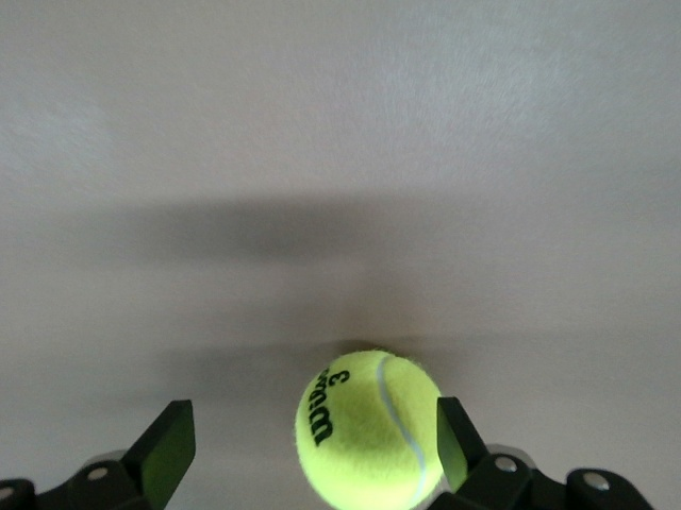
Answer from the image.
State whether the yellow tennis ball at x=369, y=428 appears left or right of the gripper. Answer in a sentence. Horizontally, the yellow tennis ball at x=369, y=428 is offset from the gripper to the right.
